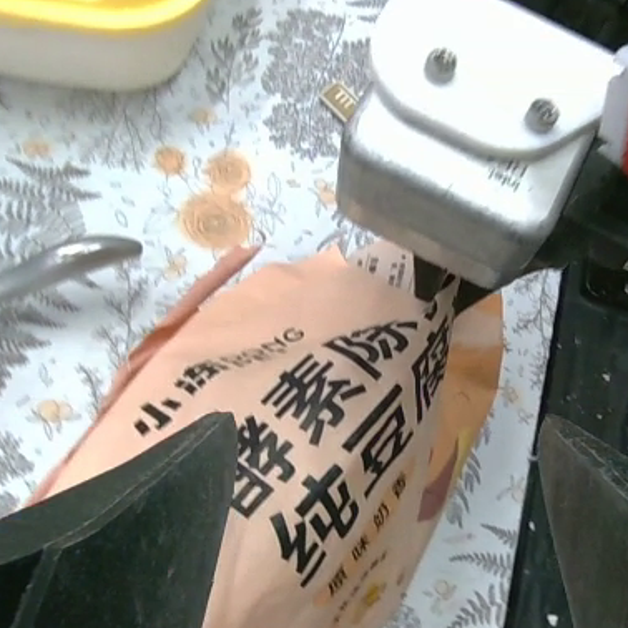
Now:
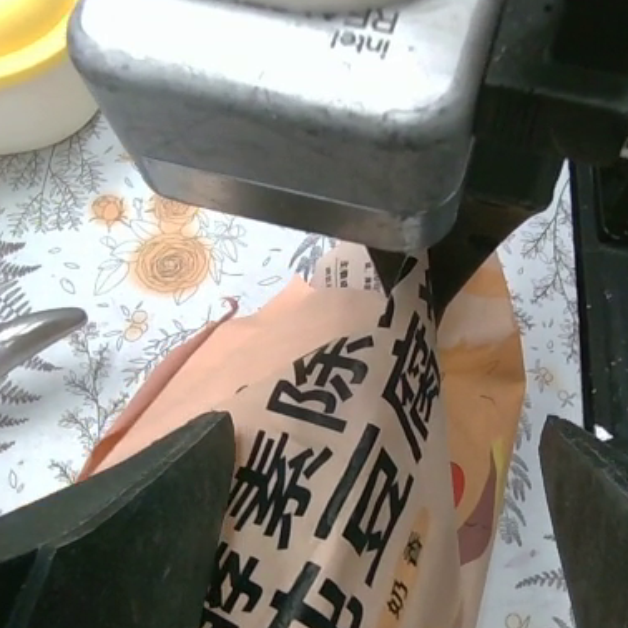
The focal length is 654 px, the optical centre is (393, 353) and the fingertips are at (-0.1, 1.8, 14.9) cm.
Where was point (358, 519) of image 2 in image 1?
[371, 445]
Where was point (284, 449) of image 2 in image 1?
[327, 372]
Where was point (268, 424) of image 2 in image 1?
[318, 351]
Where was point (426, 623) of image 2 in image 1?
[393, 547]
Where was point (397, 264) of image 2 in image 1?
[437, 276]
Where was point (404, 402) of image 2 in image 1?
[422, 377]
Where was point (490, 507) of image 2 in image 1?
[446, 483]
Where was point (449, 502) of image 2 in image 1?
[426, 463]
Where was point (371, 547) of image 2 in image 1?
[373, 470]
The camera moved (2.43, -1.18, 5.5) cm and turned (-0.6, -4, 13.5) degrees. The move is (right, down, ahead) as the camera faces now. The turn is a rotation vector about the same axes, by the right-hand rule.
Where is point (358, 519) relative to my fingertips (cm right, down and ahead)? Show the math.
In image 1: (371, 445)
Lens distortion: small
With the camera's turn undone = (371, 445) rotated by (0.6, 4, -13.5) degrees = (438, 435)
Shift in y = 435 - 519 = -84 px
Pixels from centre = 435 - 353 = 82 px
Depth = (focal length × move down - pixels from centre × move ahead) / shift = (654 × (-1.18) - 82 × 5.5) / (-84) = (-771.72 - 451) / (-84) = -1222.72 / (-84) = 14.6 cm
Right of the camera = (x - centre x) × depth / focal length = (358 - 393) × 14.6 / 654 = -0.8 cm
Down from the camera = (y - centre y) × depth / focal length = (519 - 353) × 14.6 / 654 = 3.7 cm
Offset = (right, down, depth) - fingertips = (-0.8, 3.7, 14.6) - (-0.1, 1.8, 14.9) = (-0.7, 1.9, -0.3) cm
Between the fingers? yes
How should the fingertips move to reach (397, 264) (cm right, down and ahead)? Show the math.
In image 1: (437, 276)
Lens distortion: small
With the camera's turn undone = (437, 276) rotated by (0.6, 4, -13.5) degrees = (463, 255)
Shift in x = 463 - 397 = 66 px
Pixels from centre = 463 - 393 = 70 px
Depth = (focal length × move right - pixels from centre × move ahead) / shift = (654 × 2.43 - 70 × 5.5) / 66 = (1589.22 - 385) / 66 = 1204.22 / 66 = 18.2 cm
Right of the camera = (x - centre x) × depth / focal length = (397 - 393) × 18.2 / 654 = 0.1 cm
Down from the camera = (y - centre y) × depth / focal length = (264 - 353) × 18.2 / 654 = -2.5 cm
Offset = (right, down, depth) - fingertips = (0.1, -2.5, 18.2) - (-0.1, 1.8, 14.9) = (0.2, -4.3, 3.3) cm
Between the fingers? no
